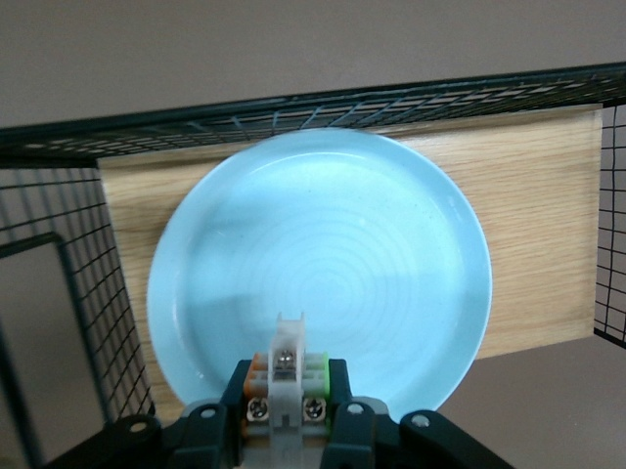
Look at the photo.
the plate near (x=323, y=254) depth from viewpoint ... 215 millimeters
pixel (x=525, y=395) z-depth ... 468 millimeters
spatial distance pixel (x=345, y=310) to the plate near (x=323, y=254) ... 36 millimeters
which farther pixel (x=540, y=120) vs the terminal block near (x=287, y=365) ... pixel (x=540, y=120)
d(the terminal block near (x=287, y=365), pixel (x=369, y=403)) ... 30 millimeters
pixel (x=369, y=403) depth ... 126 millimeters
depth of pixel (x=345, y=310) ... 222 millimeters
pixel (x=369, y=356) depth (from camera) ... 228 millimeters
